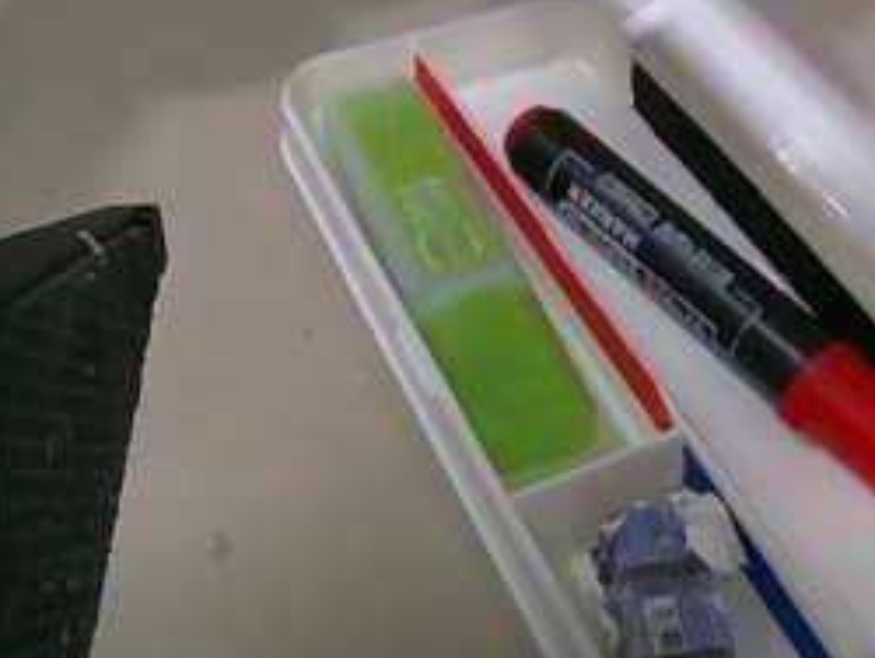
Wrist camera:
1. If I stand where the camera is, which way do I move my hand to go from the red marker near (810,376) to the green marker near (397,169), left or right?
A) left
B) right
A) left
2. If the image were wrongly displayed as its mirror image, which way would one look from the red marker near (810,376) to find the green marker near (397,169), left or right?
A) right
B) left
A) right
